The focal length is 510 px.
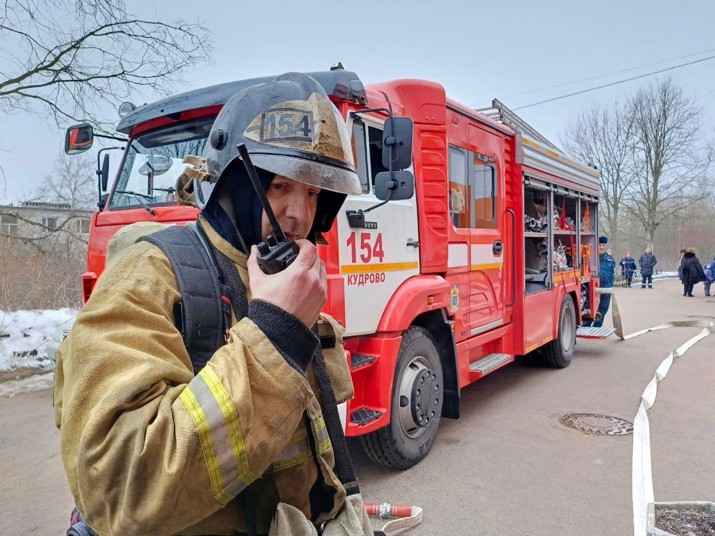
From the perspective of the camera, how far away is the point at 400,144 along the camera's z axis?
3387mm

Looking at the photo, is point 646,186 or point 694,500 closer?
point 694,500

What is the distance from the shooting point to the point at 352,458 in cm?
444

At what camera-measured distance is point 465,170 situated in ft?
16.6

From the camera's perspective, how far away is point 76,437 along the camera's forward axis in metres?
0.88

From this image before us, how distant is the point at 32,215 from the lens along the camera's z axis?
352 inches

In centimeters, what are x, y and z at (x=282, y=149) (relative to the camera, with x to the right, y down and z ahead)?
(-18, -29, 126)

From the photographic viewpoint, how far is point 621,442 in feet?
15.1

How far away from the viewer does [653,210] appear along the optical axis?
29.4 m

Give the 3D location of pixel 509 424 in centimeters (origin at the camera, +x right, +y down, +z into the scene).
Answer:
(152, 157, 514)

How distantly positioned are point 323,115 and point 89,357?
81 centimetres

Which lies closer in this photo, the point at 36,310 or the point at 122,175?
the point at 122,175

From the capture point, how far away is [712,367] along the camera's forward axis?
738 centimetres

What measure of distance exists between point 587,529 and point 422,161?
285 centimetres

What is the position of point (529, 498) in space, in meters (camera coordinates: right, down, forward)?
(1.20, 1.62, 3.59)

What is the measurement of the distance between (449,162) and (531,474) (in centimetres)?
271

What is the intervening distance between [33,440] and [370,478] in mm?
3119

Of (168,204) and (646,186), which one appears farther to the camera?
(646,186)

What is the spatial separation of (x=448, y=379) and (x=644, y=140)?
3046 centimetres

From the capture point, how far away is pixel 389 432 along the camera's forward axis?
12.6 ft

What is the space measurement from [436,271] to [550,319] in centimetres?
334

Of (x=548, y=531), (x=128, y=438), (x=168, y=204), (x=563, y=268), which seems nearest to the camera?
(x=128, y=438)

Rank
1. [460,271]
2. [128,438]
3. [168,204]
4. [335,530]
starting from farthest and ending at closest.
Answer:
[460,271] > [168,204] > [335,530] > [128,438]
